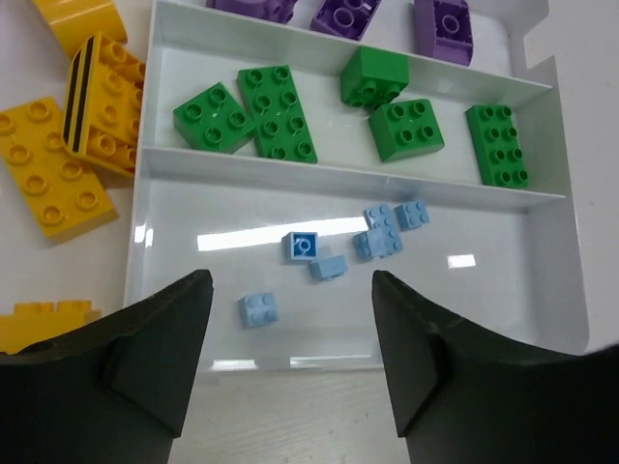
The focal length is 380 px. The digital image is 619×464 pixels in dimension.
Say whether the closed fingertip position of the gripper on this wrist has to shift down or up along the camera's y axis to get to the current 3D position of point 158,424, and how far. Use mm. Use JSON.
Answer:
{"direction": "down", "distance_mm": 33}

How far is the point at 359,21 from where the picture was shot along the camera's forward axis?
0.781ft

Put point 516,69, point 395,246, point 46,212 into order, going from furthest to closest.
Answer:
point 516,69
point 395,246
point 46,212

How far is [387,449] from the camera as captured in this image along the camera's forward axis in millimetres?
220

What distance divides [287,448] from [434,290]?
129 millimetres

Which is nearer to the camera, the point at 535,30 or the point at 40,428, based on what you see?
the point at 40,428

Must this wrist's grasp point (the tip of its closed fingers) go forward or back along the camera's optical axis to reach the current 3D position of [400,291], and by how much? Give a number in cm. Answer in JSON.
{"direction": "back", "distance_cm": 3.1}

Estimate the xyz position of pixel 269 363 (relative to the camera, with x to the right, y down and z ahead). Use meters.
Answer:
(-0.024, 0.070, 0.209)

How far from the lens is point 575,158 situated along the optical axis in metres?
0.30

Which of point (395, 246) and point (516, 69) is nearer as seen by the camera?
point (395, 246)

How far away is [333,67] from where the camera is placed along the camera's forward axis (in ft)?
0.79

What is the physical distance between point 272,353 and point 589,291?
0.24 metres

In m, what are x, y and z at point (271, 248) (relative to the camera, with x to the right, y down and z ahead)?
(-0.023, 0.007, 0.218)

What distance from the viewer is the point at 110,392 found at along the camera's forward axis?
0.247ft

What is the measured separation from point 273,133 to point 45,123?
11.1 centimetres

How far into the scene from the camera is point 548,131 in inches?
10.37

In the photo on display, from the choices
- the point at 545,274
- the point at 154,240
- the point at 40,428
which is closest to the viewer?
the point at 40,428

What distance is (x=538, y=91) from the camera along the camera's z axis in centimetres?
26.6

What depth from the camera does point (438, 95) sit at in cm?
26.8

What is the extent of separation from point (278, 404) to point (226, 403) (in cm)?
2.8

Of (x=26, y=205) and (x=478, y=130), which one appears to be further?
(x=478, y=130)

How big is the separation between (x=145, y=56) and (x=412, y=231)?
193mm

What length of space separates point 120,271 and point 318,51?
169 mm

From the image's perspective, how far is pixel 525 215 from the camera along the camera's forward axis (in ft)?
0.90

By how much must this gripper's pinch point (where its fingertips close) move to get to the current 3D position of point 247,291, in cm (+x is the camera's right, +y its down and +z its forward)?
(-3.0, 1.4, 6.1)

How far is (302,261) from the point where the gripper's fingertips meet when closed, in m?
0.07

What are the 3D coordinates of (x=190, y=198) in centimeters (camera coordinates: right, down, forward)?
(-6.8, -2.2, 20.9)
